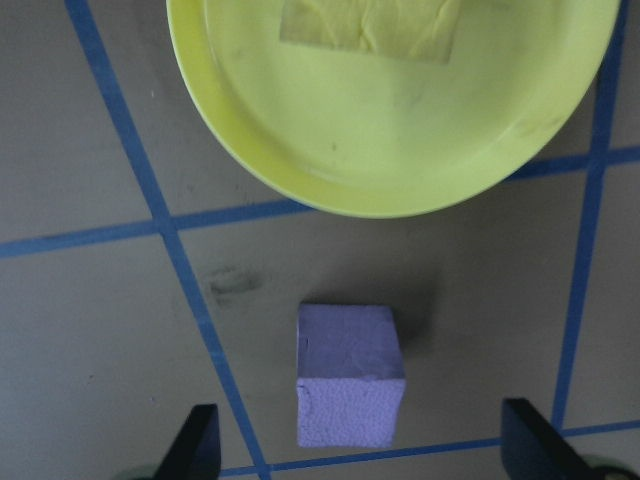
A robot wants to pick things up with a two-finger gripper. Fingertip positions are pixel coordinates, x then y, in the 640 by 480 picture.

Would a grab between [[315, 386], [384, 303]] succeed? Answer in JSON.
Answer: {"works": false, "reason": "finger_hits_object"}

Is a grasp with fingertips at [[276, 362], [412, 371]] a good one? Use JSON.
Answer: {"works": true}

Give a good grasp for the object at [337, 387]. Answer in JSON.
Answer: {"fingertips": [[281, 373], [408, 374]]}

